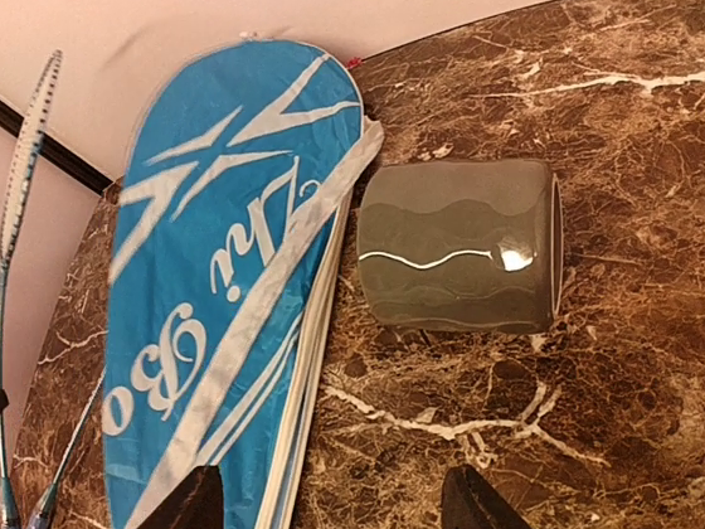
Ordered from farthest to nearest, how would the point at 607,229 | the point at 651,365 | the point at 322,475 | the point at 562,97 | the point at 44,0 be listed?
the point at 44,0, the point at 562,97, the point at 322,475, the point at 607,229, the point at 651,365

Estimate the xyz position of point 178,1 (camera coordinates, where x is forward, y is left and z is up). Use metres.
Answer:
(0.417, 0.202, 0.312)

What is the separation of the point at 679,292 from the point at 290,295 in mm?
243

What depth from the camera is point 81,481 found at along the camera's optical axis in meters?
0.36

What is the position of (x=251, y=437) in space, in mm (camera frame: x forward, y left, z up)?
(266, 67, -115)

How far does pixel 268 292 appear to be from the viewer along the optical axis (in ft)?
0.97

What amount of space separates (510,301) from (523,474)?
3.68 inches

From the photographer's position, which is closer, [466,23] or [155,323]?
[155,323]

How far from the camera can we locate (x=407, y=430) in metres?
0.23

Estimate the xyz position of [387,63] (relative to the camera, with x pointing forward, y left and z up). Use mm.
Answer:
(413, -37, 207)

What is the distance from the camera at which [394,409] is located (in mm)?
244

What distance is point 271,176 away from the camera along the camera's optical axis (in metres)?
0.34

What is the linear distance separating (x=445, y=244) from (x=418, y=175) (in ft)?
0.13

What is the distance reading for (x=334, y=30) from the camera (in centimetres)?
44.4

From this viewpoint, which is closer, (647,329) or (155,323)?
(647,329)

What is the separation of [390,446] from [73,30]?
62.5 centimetres

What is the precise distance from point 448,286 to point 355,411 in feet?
0.38

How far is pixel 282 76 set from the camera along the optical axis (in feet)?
1.18

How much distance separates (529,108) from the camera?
0.29 m

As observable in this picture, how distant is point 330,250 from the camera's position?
298 mm

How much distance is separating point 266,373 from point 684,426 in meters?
0.25

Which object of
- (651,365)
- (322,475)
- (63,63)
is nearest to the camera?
(651,365)

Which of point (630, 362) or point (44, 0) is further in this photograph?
point (44, 0)
